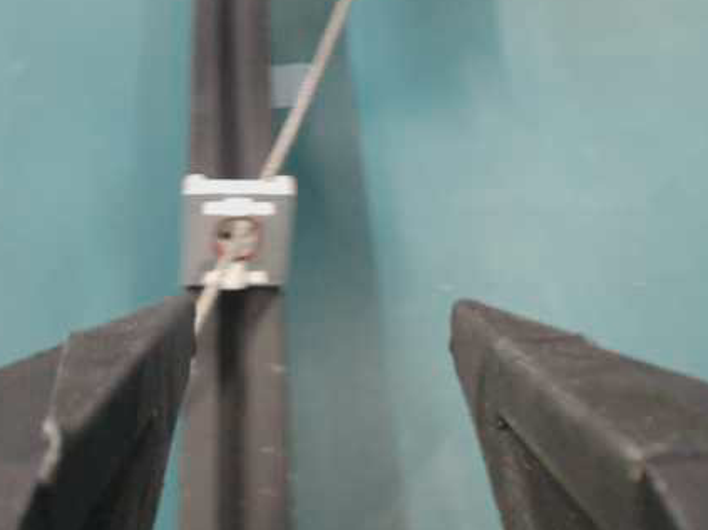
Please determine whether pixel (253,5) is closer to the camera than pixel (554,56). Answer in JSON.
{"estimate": true}

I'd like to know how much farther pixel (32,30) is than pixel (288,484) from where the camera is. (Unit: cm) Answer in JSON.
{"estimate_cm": 12.7}

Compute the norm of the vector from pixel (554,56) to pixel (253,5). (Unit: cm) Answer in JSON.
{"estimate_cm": 10.8}

